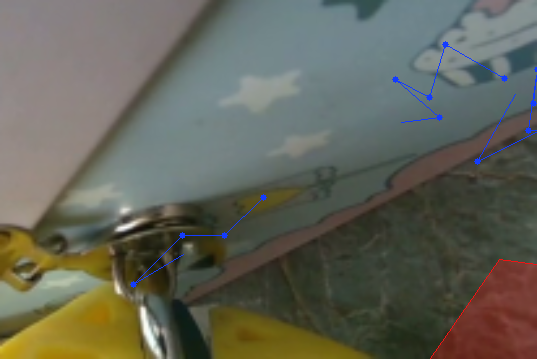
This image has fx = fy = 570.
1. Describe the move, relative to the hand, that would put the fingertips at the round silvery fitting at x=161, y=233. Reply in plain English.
To get to the round silvery fitting at x=161, y=233: 5 millimeters to the left, 27 millimeters up and 9 millimeters back.
